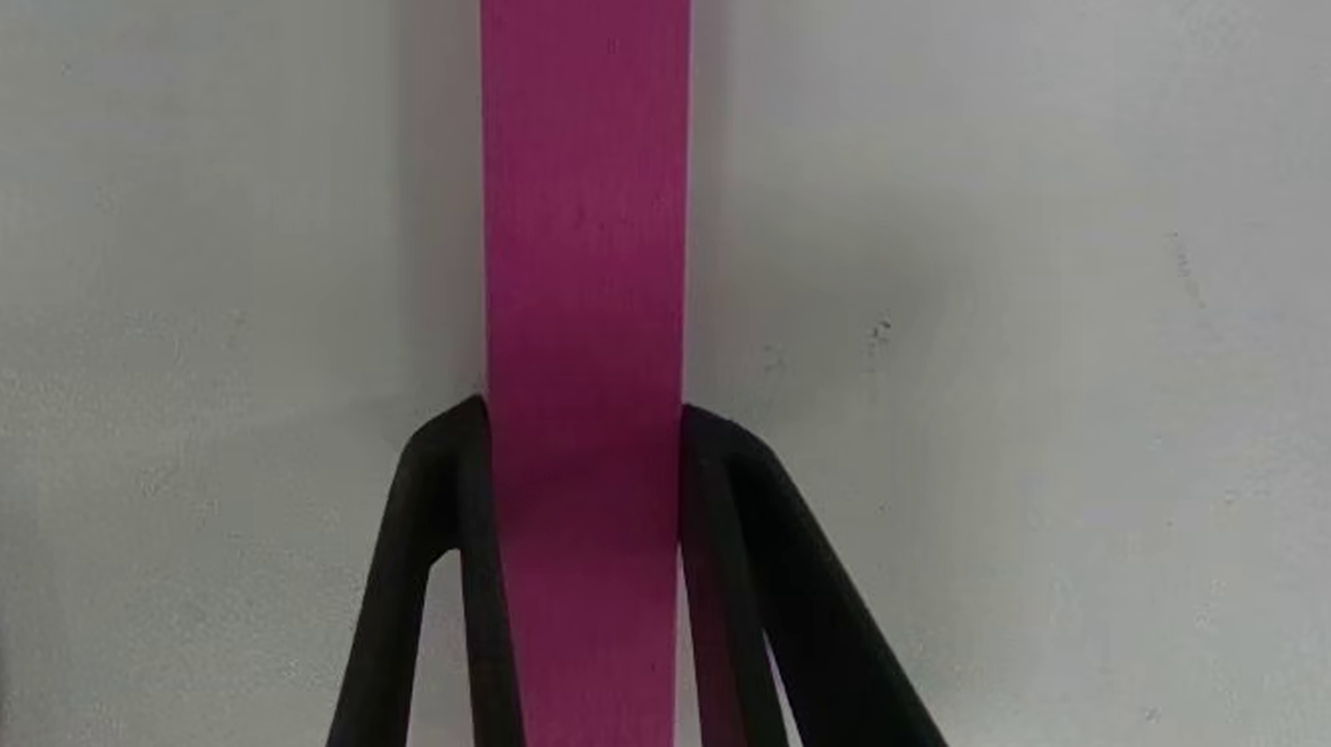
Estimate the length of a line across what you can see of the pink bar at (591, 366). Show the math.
Actual size ≈ 1.7 cm
Edge pixels: (487, 366), (682, 366)
Apparent size = 682 − 487 = 195 px
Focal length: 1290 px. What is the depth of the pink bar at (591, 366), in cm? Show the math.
Distance from the camera = focal length × actual size / apparent size = 1290 × 1.7 / 195 = 11.2 cm
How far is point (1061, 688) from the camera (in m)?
0.140
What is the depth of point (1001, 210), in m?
0.125
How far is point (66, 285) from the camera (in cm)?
11.8
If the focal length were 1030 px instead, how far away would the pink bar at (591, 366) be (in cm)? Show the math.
Distance from the camera = focal length × actual size / apparent size = 1030 × 1.7 / 195 = 9.0 cm
